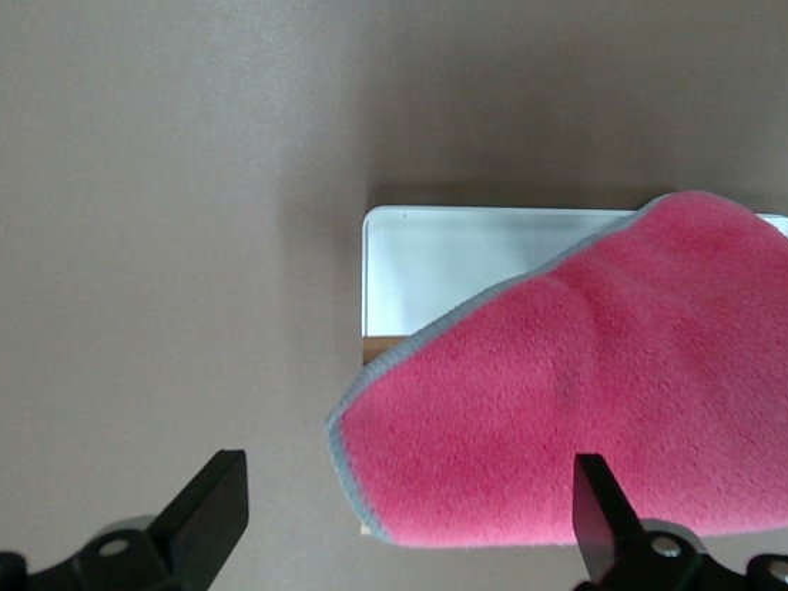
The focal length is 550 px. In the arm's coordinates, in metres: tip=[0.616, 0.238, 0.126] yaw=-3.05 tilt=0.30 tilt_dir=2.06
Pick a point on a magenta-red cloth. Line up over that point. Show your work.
Magenta-red cloth: pixel (688, 349)
Where the gripper would land: (411, 448)
Offset right in the image ≈ 0.099 m
Offset up in the image ≈ 0.015 m
Image right, in the arm's axes = (cos(yaw), sin(yaw)) = (cos(-3.05), sin(-3.05)) = (-0.996, -0.091)
Image up, in the arm's axes = (-sin(yaw), cos(yaw)) = (0.091, -0.996)
Move = offset right * image right + offset up * image up = 0.099 * (-0.996, -0.091) + 0.015 * (0.091, -0.996) = (-0.097, -0.024) m
New position = tip + move = (0.616, 0.238) + (-0.097, -0.024) = (0.519, 0.214) m
Distance to move = sqrt((-0.097)^2 + (-0.024)^2) = 0.100 m
Already lined up (within 0.02 m)? 0.100 >= 0.02, so no
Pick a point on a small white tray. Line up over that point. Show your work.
Small white tray: pixel (432, 257)
Where the gripper would land: (411, 448)
Offset right in the image ≈ 0.019 m
Offset up in the image ≈ 0.015 m
Image right, in the arm's axes = (cos(yaw), sin(yaw)) = (cos(-3.05), sin(-3.05)) = (-0.996, -0.091)
Image up, in the arm's axes = (-sin(yaw), cos(yaw)) = (0.091, -0.996)
Move = offset right * image right + offset up * image up = 0.019 * (-0.996, -0.091) + 0.015 * (0.091, -0.996) = (-0.018, -0.017) m
New position = tip + move = (0.616, 0.238) + (-0.018, -0.017) = (0.598, 0.221) m
Distance to move = sqrt((-0.018)^2 + (-0.017)^2) = 0.025 m
Already lined up (within 0.02 m)? 0.025 >= 0.02, so no
